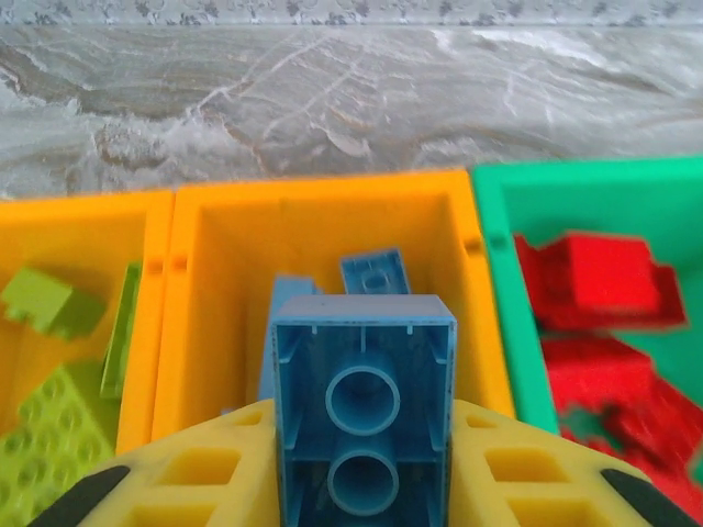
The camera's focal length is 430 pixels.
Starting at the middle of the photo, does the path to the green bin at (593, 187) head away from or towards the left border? Away from.
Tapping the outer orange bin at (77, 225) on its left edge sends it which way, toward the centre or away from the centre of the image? Toward the centre.
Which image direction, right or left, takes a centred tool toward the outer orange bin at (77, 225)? Left.
